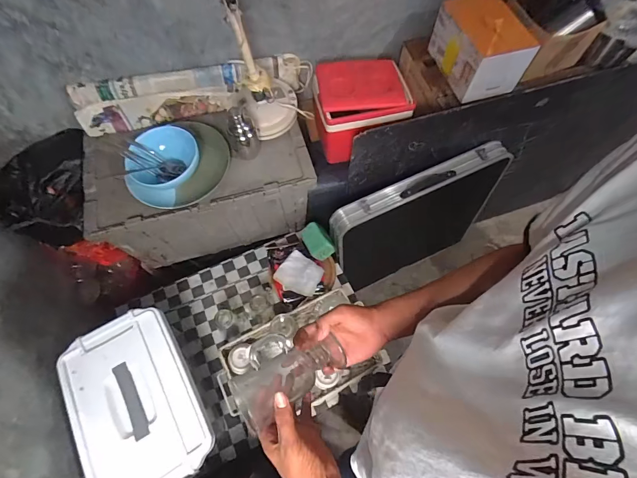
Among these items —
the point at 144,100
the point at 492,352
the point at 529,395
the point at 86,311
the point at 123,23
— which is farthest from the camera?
the point at 86,311

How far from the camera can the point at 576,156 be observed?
129.3 centimetres

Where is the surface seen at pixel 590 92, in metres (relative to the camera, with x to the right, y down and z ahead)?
(0.803, -0.432, 1.007)

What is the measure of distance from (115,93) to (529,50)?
107.6 centimetres

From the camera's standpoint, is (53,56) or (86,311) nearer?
(53,56)

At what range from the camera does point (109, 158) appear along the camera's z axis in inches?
36.69

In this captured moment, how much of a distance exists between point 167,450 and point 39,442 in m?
0.250

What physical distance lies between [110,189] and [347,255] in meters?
0.867

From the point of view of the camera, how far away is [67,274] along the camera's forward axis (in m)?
1.059

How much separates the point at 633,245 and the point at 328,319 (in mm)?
341

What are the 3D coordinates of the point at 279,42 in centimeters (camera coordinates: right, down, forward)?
(-10.9, -55.4, 96.2)

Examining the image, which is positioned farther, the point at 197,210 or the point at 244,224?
the point at 244,224

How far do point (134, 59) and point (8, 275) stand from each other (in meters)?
0.629

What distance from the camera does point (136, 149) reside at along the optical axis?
85.9 cm

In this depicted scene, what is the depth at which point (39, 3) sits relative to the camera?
0.716 meters

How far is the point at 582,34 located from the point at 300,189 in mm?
847

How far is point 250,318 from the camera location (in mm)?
1014

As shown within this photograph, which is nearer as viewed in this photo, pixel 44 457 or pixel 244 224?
pixel 44 457

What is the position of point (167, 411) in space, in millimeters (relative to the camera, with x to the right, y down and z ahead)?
(-334, 380, 752)

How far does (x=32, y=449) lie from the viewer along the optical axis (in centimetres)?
66.7

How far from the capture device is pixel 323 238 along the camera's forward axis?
1.025 metres

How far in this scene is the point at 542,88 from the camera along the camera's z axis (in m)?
0.919

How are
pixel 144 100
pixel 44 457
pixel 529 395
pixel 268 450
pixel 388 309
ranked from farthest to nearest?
pixel 144 100 > pixel 44 457 > pixel 388 309 > pixel 268 450 > pixel 529 395
